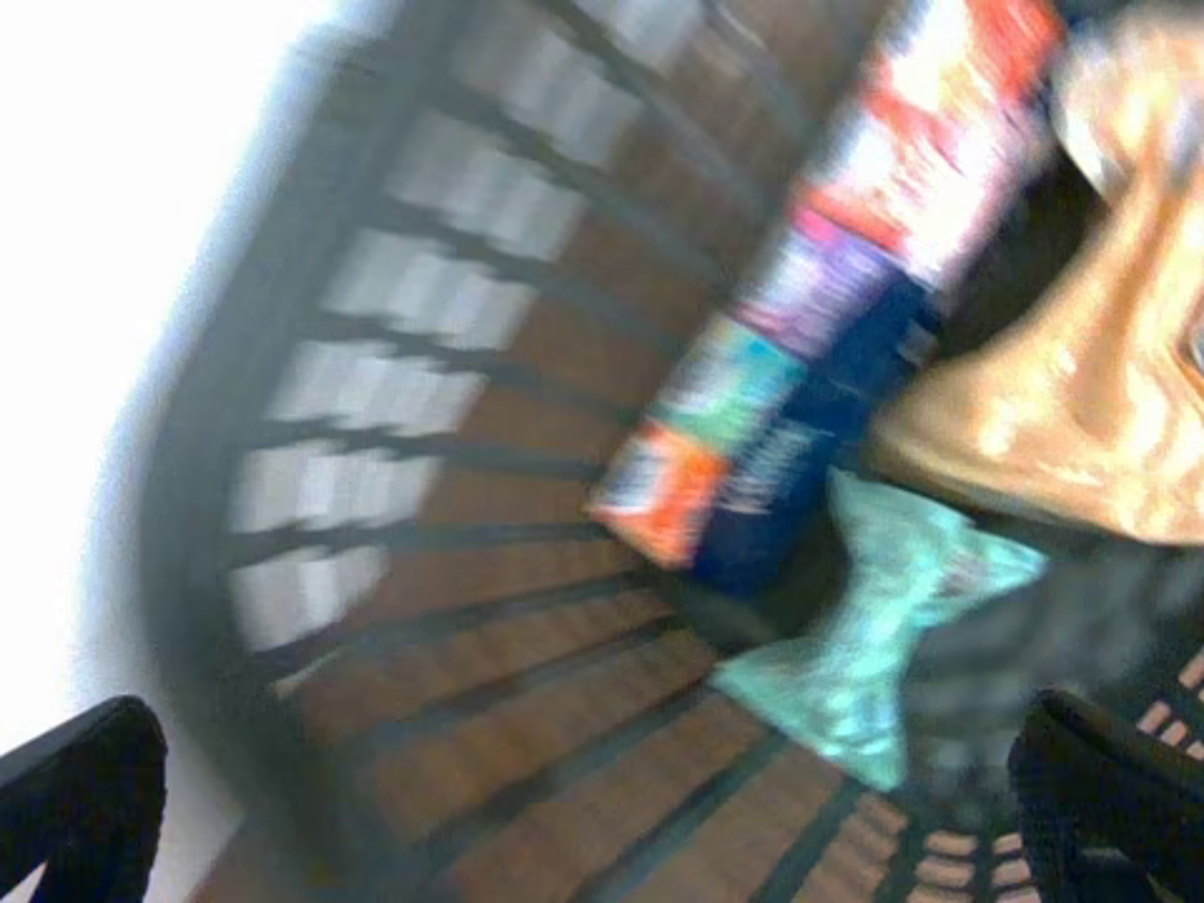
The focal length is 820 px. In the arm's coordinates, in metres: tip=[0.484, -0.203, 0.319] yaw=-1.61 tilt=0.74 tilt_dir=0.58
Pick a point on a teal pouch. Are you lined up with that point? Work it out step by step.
Teal pouch: at (881, 625)
Where the gripper would land if it went straight down: (940, 610)
Offset right in the image: about -0.023 m
Offset up in the image: about -0.007 m
Image right, in the arm's axes = (cos(yaw), sin(yaw)) = (cos(-1.61), sin(-1.61)) = (-0.039, -0.999)
Image up, in the arm's axes = (-sin(yaw), cos(yaw)) = (0.999, -0.039)
Move = offset right * image right + offset up * image up = -0.023 * (-0.039, -0.999) + (-0.007) * (0.999, -0.039) = (-0.006, 0.023) m
Target = tip + move = (0.484, -0.203) + (-0.006, 0.023) = (0.478, -0.180) m
Length of the move = sqrt((-0.006)^2 + 0.023^2) = 0.024 m
Lined up (within 0.02 m)? 0.024 >= 0.02, so no
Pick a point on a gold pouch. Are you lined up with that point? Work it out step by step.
Gold pouch: at (1119, 400)
Where the gripper would land if it went straight down: (940, 610)
Offset right in the image: about 0.070 m
Offset up in the image: about 0.079 m
Image right, in the arm's axes = (cos(yaw), sin(yaw)) = (cos(-1.61), sin(-1.61)) = (-0.039, -0.999)
Image up, in the arm's axes = (-sin(yaw), cos(yaw)) = (0.999, -0.039)
Move = offset right * image right + offset up * image up = 0.070 * (-0.039, -0.999) + 0.079 * (0.999, -0.039) = (0.076, -0.073) m
Target = tip + move = (0.484, -0.203) + (0.076, -0.073) = (0.560, -0.276) m
Length of the move = sqrt(0.076^2 + (-0.073)^2) = 0.105 m
Lined up (within 0.02 m)? 0.105 >= 0.02, so no
